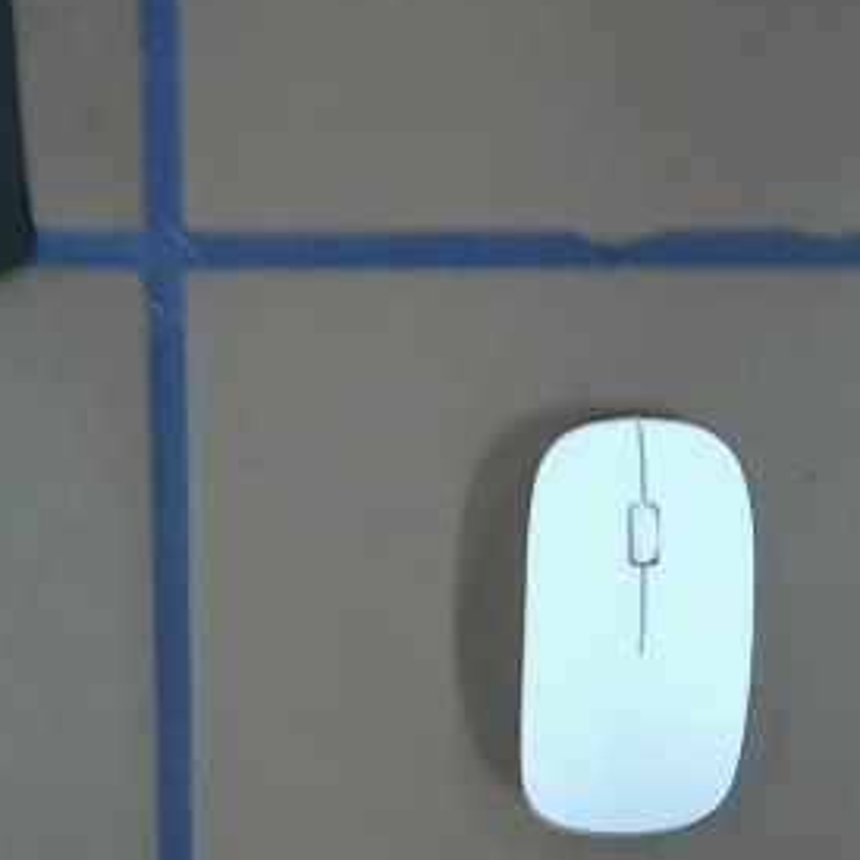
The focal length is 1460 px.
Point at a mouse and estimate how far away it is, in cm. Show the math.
Location: (641, 528)
Opposite edges: (638, 419), (638, 833)
Span in the image = 833 - 419 = 414 px
Actual span: about 10.8 cm
Distance from the camera = focal length * actual span / span in the image = 1460 * 10.8 / 414 = 38.1 cm
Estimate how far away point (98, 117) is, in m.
0.356
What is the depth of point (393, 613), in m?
0.384
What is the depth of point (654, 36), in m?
0.351
